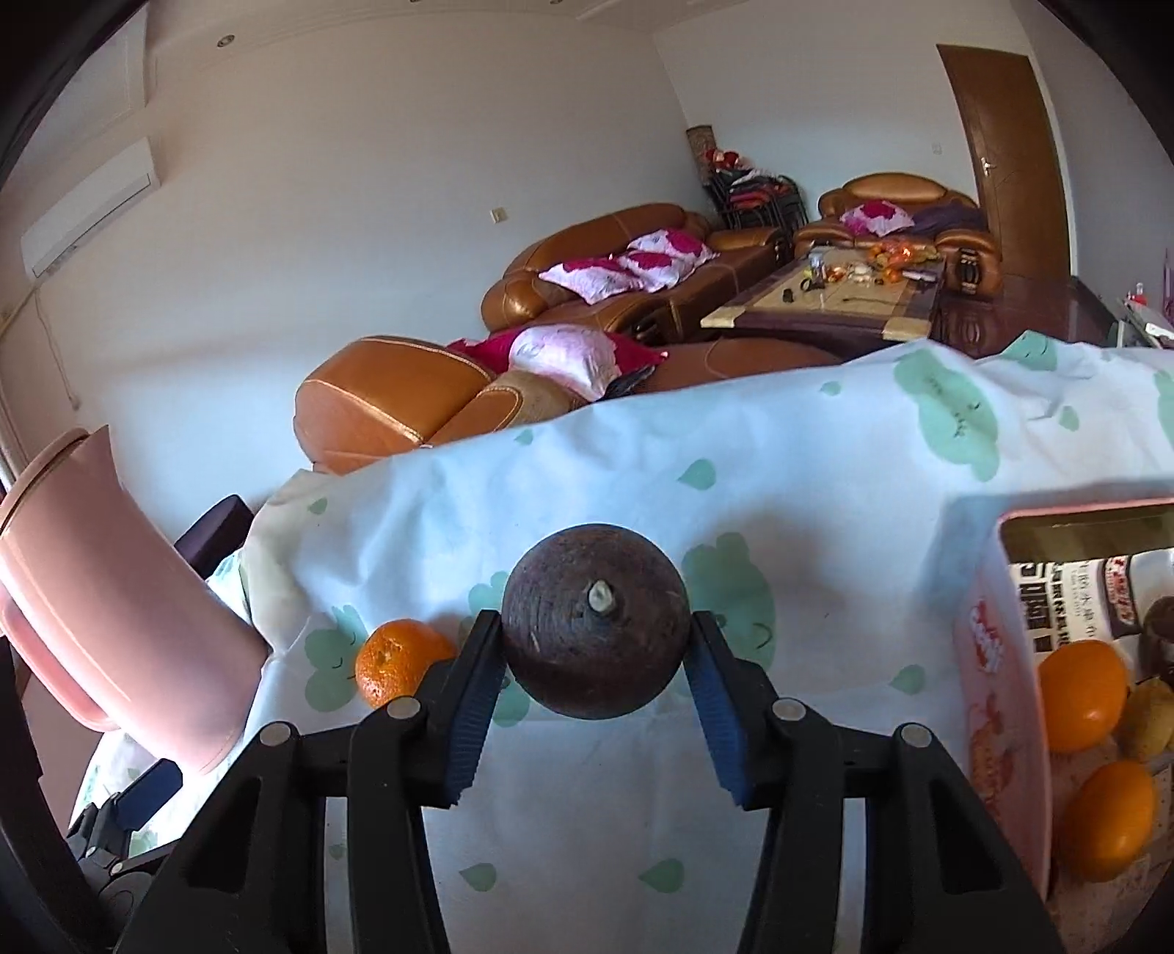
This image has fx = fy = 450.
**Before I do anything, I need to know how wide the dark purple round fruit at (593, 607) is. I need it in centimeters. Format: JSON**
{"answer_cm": 5}

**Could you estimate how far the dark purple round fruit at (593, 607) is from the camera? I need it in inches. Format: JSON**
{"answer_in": 4}

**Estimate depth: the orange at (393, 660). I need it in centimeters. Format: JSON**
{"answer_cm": 16}

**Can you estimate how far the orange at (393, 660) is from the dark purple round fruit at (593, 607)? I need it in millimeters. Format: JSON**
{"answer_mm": 113}

